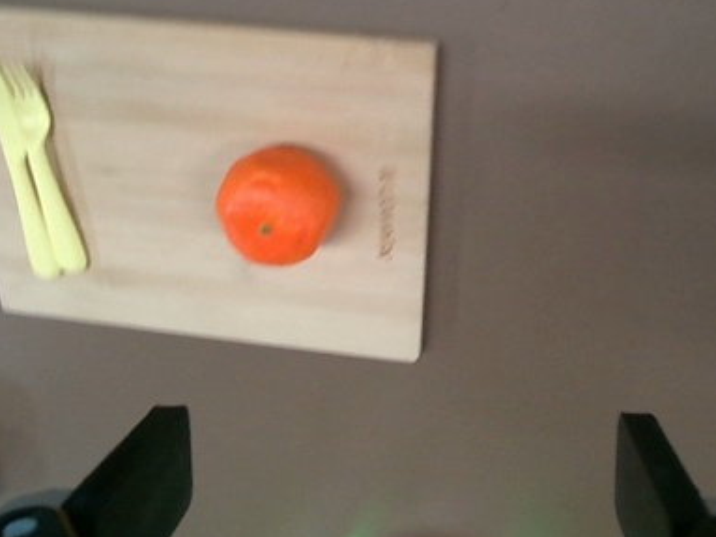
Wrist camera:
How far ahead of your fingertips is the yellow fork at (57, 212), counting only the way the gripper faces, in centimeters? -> 34.9 centimeters
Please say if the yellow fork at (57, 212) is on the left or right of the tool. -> left
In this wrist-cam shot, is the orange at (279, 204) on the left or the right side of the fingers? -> left
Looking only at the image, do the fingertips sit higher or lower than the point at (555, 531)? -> higher
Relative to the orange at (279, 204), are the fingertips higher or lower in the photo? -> lower
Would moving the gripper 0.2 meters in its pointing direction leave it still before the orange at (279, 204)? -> yes
